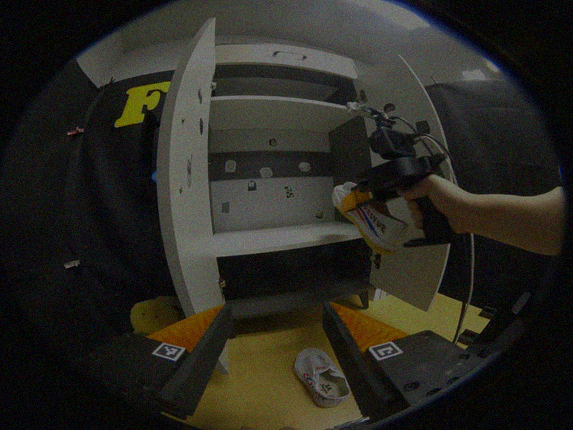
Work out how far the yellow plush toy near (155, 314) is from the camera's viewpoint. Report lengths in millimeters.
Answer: 417 mm
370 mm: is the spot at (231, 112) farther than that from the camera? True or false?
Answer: true
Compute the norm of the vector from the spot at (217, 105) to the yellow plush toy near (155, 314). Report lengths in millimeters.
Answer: 755 mm
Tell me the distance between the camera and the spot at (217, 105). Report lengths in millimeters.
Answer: 446 mm
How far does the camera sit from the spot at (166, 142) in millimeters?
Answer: 147 mm
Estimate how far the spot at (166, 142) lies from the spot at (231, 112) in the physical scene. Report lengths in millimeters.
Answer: 463 mm
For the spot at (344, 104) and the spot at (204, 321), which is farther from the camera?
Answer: the spot at (344, 104)
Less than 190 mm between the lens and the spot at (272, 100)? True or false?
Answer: false
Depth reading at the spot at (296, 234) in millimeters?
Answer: 538 mm
